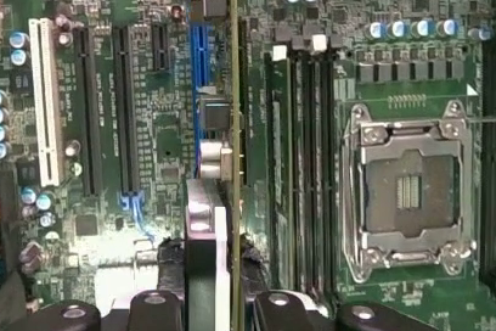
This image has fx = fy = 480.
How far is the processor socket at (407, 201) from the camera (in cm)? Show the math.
True size ≈ 8.3 cm
Edge pixels: (404, 121), (410, 265)
Apparent size = √((410 - 404)² + (265 - 121)²) = 144 px
Distance = focal length × true size / apparent size = 480 × 8.3 / 144 = 27.7 cm
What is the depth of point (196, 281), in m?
0.13
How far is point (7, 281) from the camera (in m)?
0.23
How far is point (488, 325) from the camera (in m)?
0.28
